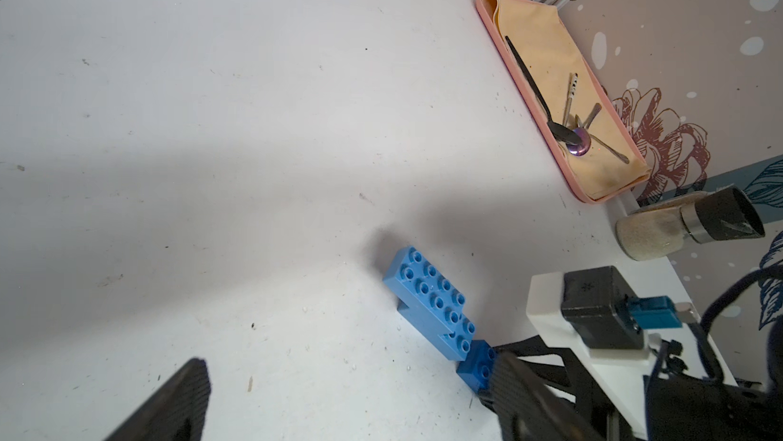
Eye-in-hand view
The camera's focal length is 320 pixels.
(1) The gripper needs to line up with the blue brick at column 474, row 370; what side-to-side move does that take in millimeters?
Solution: The TCP must translate sideways to align with the blue brick at column 474, row 370, by 105 millimetres right.
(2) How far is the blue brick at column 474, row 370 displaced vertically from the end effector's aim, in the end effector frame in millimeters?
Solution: In end-effector coordinates, the vertical delta from the gripper's pointing axis to the blue brick at column 474, row 370 is 159 millimetres down.
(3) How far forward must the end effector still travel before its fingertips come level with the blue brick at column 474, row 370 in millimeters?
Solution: Measured along the approach axis, the fingertips are short of the blue brick at column 474, row 370 by 110 millimetres.
